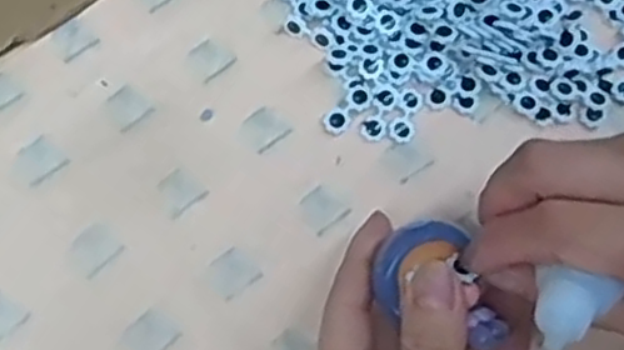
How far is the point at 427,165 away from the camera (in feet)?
1.245

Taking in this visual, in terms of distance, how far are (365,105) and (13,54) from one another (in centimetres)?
16.4

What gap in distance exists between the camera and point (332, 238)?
1.190 feet

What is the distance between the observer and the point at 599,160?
0.898 ft

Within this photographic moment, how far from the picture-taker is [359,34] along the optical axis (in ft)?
1.268

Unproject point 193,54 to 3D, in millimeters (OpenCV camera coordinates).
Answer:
(-56, -57, 395)

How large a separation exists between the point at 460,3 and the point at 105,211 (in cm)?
18.3

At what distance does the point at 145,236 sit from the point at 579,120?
198mm

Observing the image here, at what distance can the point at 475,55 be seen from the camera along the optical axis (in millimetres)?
381

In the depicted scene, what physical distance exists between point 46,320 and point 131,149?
81 millimetres

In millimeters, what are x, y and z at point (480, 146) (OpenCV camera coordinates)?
(75, -13, 382)

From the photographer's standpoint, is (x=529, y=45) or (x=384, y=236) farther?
(x=529, y=45)

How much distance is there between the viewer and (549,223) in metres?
0.274

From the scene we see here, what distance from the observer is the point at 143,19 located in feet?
1.307

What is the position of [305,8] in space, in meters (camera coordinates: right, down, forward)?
(-0.003, -0.079, 0.394)

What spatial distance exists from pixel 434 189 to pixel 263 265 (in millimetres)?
82

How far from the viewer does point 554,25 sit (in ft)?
1.279

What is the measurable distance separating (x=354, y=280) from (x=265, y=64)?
12.2 centimetres

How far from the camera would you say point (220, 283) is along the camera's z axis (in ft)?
1.182
